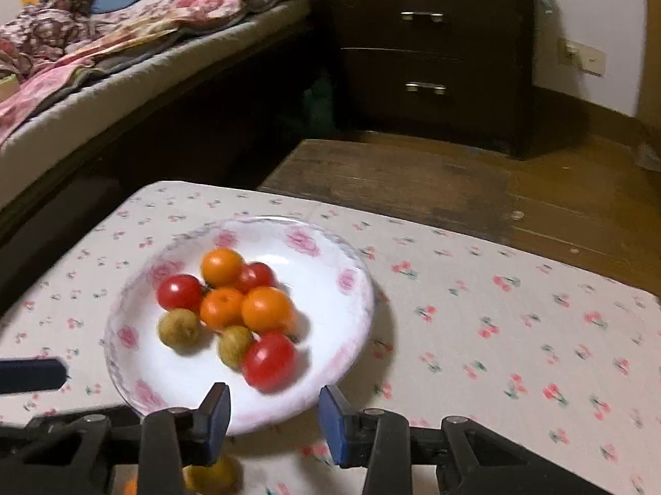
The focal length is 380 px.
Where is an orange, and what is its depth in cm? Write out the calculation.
Location: (222, 266)
Opposite edges: (201, 270), (243, 264)
Span in pixels = sqrt((243 - 201)^2 + (270 - 264)^2) = 42 px
True span: about 3.2 cm
Depth = focal length * true span / span in pixels = 380 * 3.2 / 42 = 29.0 cm
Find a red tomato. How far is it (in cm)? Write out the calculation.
Location: (268, 363)
Opposite edges: (248, 384), (290, 341)
Span in pixels = sqrt((290 - 248)^2 + (384 - 341)^2) = 60 px
True span: about 3.6 cm
Depth = focal length * true span / span in pixels = 380 * 3.6 / 60 = 22.8 cm
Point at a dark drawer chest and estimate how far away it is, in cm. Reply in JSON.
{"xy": [433, 46], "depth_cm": 70.8}
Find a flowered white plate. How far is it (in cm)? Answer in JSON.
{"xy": [325, 275], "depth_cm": 27.7}
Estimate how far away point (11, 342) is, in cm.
31.4
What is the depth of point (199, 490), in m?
0.189
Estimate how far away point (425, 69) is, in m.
0.766
